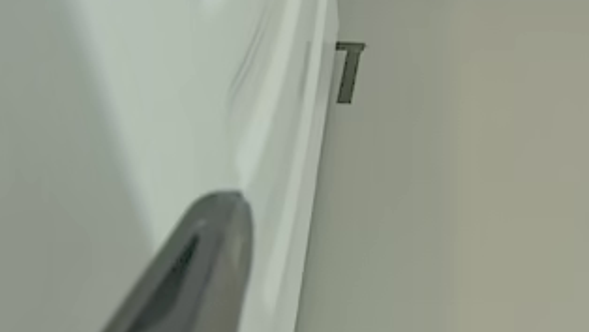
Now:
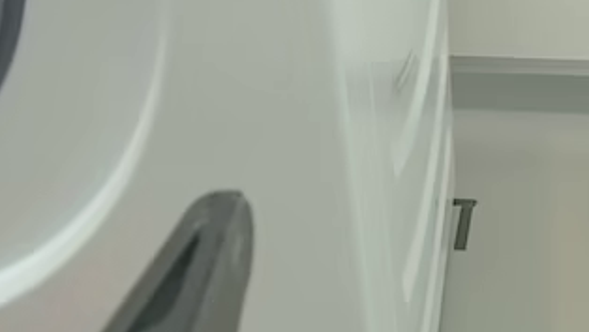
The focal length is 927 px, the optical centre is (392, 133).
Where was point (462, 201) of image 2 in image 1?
[346, 45]
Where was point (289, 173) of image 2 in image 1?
out of view
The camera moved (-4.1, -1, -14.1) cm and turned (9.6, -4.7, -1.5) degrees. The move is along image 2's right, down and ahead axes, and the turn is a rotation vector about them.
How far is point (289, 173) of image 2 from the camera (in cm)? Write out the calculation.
In image 1: out of view, so can't triangulate
Estimated depth ≈ 37.6 cm
